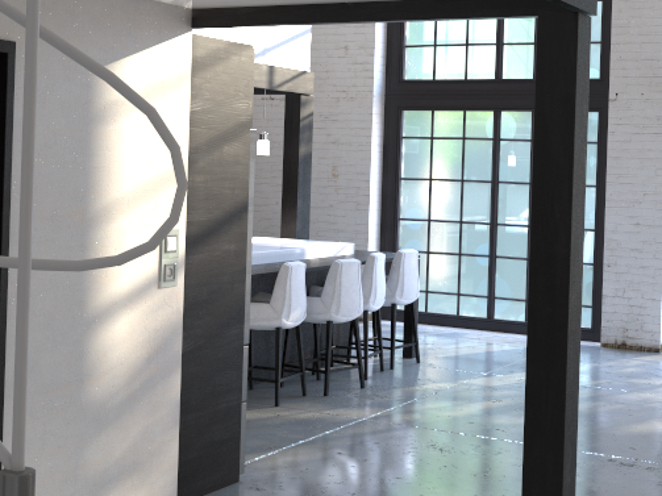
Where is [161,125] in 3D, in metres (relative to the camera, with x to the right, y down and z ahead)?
(-0.06, -0.05, 0.44)

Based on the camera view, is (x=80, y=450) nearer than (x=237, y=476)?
Yes

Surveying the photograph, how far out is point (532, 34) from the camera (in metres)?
11.4

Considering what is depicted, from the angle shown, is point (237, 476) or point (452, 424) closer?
point (237, 476)

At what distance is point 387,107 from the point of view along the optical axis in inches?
477

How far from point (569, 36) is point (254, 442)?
11.3 ft

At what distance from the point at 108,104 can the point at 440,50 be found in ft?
24.6

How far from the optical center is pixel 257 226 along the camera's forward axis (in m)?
12.7

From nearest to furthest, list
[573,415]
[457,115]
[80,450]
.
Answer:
[573,415] → [80,450] → [457,115]

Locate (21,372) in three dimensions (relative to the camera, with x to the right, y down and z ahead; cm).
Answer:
(-10, 4, 39)

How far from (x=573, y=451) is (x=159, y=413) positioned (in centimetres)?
185

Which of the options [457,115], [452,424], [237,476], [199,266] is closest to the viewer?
[199,266]

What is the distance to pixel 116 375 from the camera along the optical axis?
4.95 m

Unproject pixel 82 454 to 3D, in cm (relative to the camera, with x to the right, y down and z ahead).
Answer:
(-100, 83, 481)

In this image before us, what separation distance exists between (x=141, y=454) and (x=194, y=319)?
0.70 metres

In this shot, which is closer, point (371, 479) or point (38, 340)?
point (38, 340)

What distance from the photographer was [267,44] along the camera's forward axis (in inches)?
370

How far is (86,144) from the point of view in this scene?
469 cm

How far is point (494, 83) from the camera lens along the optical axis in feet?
37.8

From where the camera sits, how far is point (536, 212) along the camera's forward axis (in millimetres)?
4322

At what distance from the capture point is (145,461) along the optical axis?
17.0 feet

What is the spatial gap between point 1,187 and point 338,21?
1533 mm

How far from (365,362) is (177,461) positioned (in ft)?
11.8
